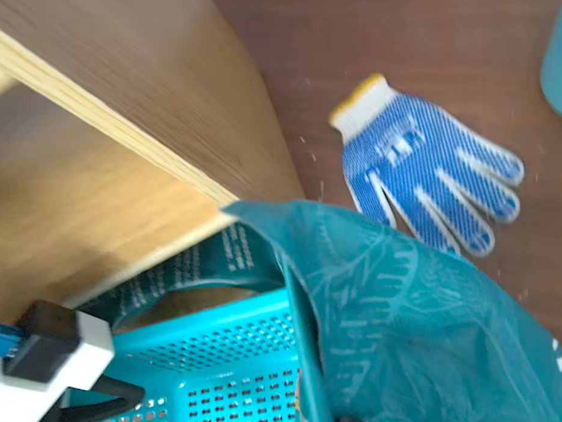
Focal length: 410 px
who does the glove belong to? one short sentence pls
Can't tell who owns the glove from a photo.
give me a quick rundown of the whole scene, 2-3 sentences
A teal perforated plastic basket sits at the bottom, with a teal printed plastic bag draped beside it. A light wooden furniture piece fills the upper left, and a blue and white work glove lies on a reddish-brown surface at the upper right. Part of a black and white gripper shows at the lower left, and the edge of another teal object is cut off at the right.
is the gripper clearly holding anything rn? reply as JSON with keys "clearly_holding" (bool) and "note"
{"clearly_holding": false, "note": "gripper is only partly visible at the lower left, over a teal plastic basket; no clear grasp in view"}
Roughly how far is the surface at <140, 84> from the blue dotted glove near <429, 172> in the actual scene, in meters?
0.28
